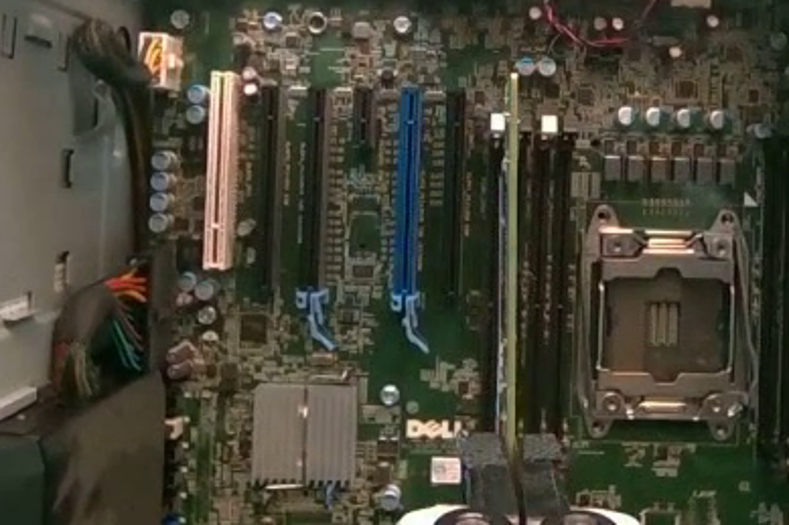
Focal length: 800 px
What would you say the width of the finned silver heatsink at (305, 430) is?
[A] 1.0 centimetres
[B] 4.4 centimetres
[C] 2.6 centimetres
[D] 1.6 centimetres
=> [B]
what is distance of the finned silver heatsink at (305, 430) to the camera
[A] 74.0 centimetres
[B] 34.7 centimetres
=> [B]
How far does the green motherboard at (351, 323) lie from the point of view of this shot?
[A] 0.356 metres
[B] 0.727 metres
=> [A]
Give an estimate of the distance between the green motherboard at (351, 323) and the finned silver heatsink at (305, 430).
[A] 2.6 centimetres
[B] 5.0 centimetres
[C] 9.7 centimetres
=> [B]
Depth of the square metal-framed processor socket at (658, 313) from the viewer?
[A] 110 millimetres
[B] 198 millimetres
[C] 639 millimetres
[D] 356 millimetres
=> [D]
